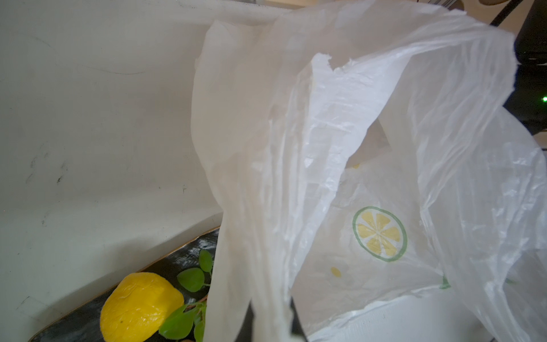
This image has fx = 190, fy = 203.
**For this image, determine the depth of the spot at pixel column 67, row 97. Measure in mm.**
It's roughly 234 millimeters from the lens.

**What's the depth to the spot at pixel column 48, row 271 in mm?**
192 millimeters or so.

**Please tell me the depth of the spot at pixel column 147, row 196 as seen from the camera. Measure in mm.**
The depth is 236 millimeters.

